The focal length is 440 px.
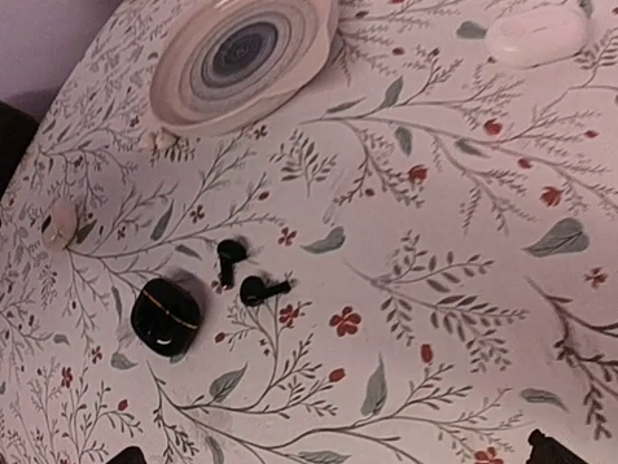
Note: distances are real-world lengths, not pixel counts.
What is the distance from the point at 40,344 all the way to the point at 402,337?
33.9 centimetres

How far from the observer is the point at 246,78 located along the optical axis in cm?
33.9

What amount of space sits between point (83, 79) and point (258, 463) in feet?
1.772

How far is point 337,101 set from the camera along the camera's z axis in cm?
29.8

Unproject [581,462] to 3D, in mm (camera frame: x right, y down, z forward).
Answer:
(56, 47, 70)

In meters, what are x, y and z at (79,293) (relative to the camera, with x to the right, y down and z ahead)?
(-0.204, 0.053, 0.354)

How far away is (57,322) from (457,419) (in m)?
0.345

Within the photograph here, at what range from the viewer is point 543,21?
0.221 m

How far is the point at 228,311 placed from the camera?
272 mm

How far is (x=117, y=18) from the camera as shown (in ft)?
1.894

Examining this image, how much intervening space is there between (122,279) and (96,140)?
194 mm

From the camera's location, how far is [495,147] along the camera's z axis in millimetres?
232

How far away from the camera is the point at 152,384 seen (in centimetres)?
27.9

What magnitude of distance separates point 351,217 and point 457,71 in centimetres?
11.9

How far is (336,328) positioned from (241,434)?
3.32 inches

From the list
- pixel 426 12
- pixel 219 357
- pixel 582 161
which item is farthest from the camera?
pixel 426 12

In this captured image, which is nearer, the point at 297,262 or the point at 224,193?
the point at 297,262

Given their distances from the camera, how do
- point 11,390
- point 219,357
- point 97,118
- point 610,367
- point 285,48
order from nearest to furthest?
point 610,367 → point 219,357 → point 285,48 → point 11,390 → point 97,118

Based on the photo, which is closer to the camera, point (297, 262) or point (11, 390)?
point (297, 262)

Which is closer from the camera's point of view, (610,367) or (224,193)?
(610,367)

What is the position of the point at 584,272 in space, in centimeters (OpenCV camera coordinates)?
(13.4, 1.9, 18.5)

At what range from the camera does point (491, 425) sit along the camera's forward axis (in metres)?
0.180

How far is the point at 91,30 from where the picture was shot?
63.9 centimetres
